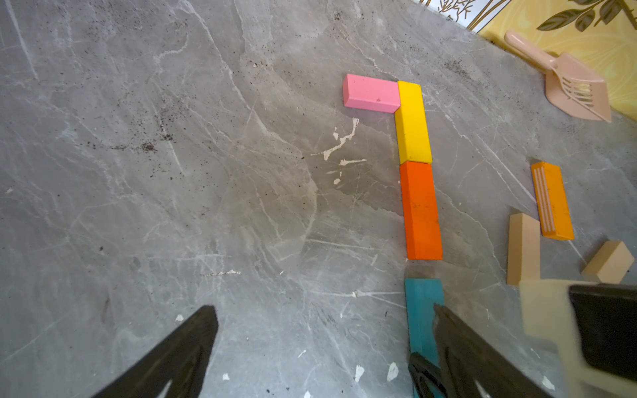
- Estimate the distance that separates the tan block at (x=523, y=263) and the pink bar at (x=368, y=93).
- 22.8 centimeters
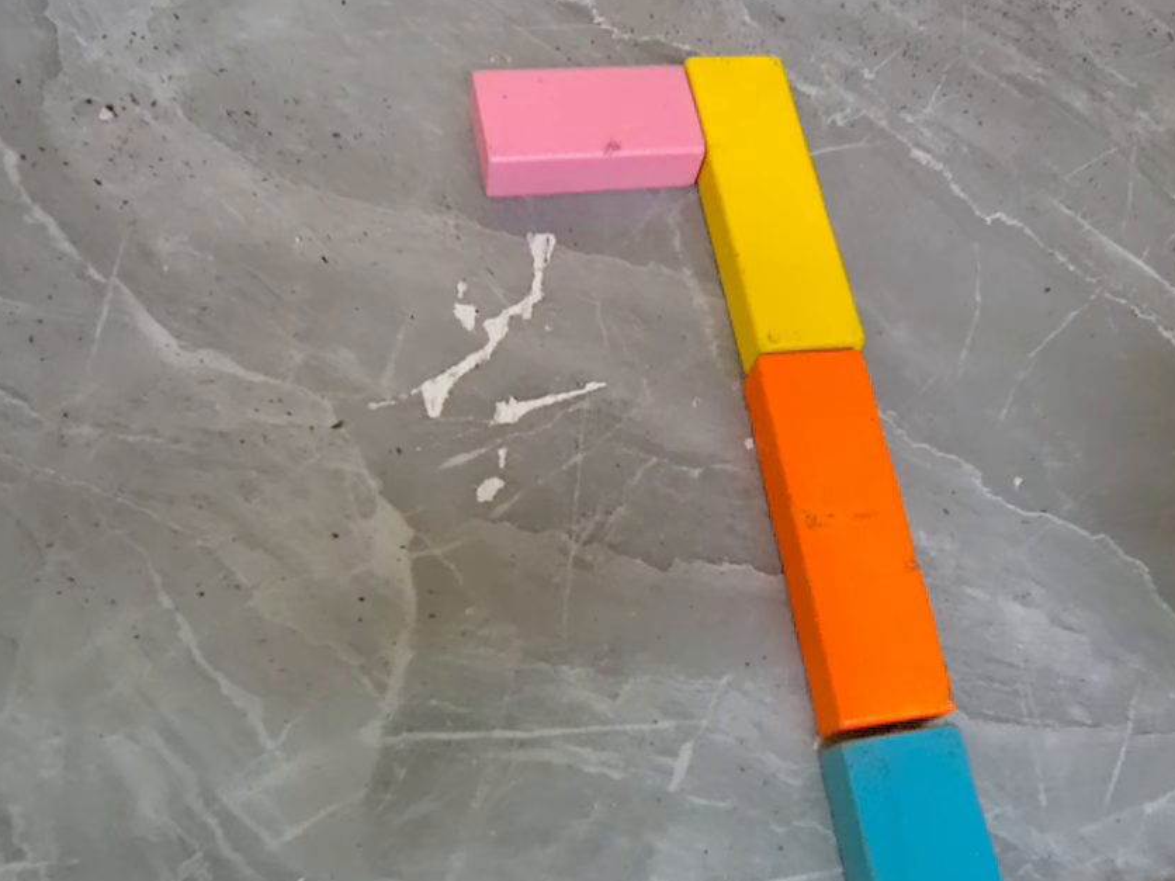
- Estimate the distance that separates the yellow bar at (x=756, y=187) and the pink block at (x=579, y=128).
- 5.0 centimeters
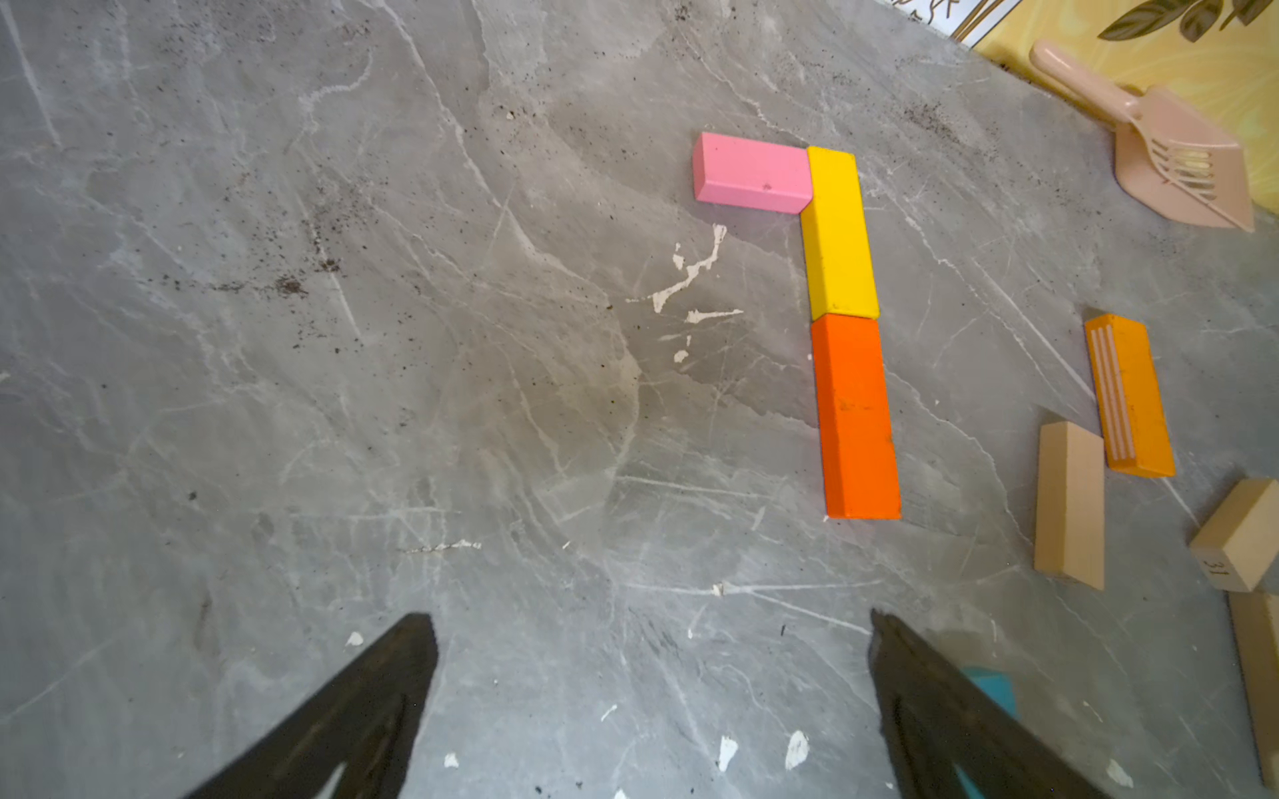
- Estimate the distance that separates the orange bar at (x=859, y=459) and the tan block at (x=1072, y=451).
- 13.2 centimeters
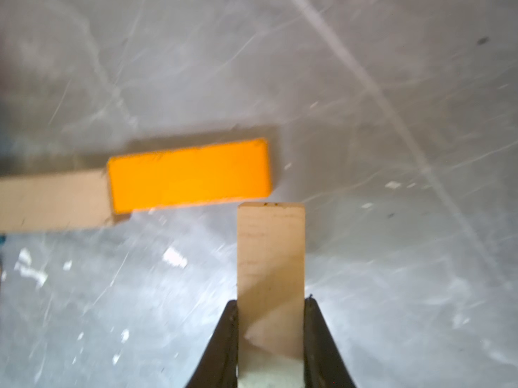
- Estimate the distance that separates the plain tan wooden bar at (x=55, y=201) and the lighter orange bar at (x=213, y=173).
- 9.4 centimeters
